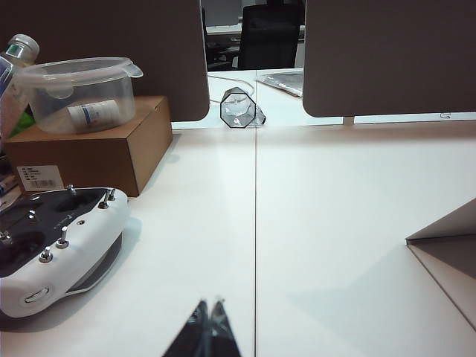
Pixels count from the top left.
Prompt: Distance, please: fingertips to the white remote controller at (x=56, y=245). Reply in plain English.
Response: Measured from the fingertips, the white remote controller at (x=56, y=245) is 0.246 m away.

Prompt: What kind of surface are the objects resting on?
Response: A white desk

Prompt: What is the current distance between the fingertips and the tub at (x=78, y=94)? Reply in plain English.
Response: Right now, the tub at (x=78, y=94) is 0.440 m from the gripper tips.

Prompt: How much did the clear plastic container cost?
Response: I can't tell its price from the photo.

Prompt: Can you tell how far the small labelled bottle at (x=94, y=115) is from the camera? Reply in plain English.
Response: Looking through the camera, the small labelled bottle at (x=94, y=115) is about 0.466 m away.

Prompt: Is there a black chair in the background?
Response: Yes, a black chair is visible in the background.

